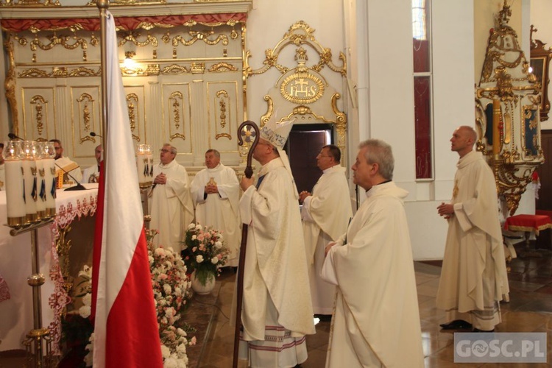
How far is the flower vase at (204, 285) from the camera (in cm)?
565.6
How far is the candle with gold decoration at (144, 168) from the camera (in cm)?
391.6
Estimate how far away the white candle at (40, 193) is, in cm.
248.2
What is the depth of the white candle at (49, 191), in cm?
260.4
